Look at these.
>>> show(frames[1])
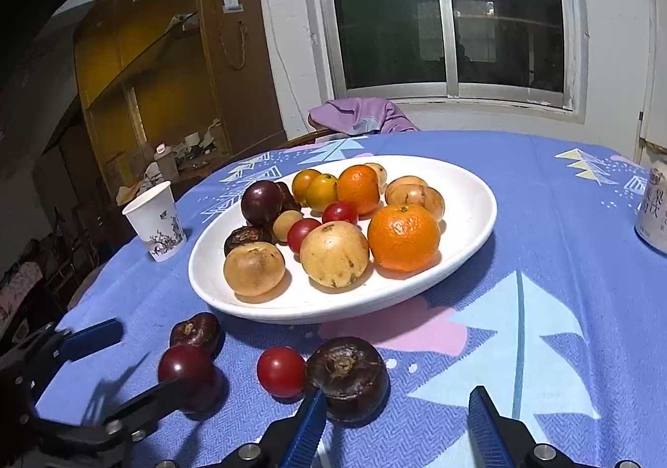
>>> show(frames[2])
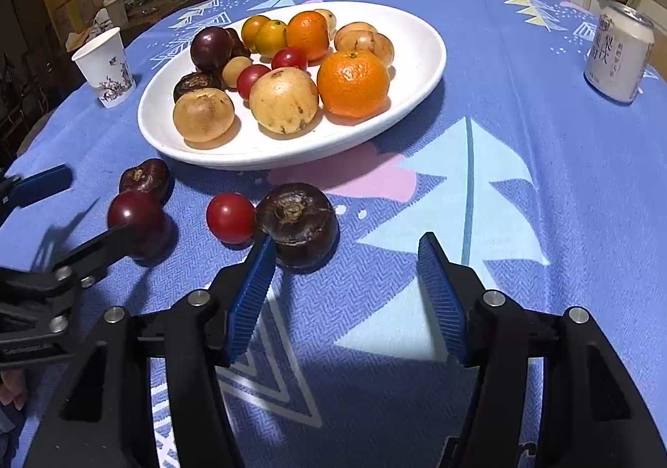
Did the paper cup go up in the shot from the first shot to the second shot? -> yes
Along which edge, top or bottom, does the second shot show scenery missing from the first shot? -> bottom
